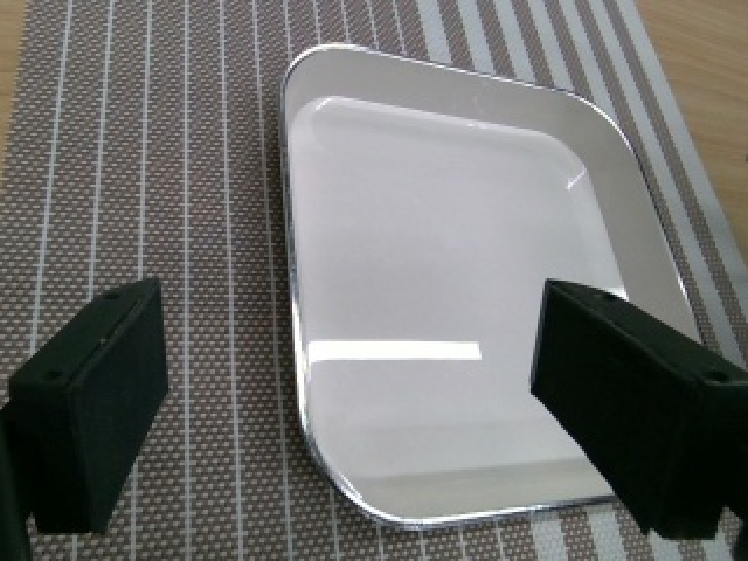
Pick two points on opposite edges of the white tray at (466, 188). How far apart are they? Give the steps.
Actual size ≈ 15.4 cm
Opposite edges: (478, 75), (506, 512)
Size in pixels = √((506 − 478)² + (512 − 75)²) = 438 px
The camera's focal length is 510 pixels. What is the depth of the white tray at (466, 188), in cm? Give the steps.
Depth = focal length × actual size ÷ size in pixels = 510 × 15.4 ÷ 438 = 17.9 cm
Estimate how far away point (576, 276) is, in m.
0.195
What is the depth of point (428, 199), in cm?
18.5
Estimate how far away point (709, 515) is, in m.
0.067
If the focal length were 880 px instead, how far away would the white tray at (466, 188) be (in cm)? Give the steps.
Depth = focal length × actual size ÷ size in pixels = 880 × 15.4 ÷ 438 = 30.9 cm
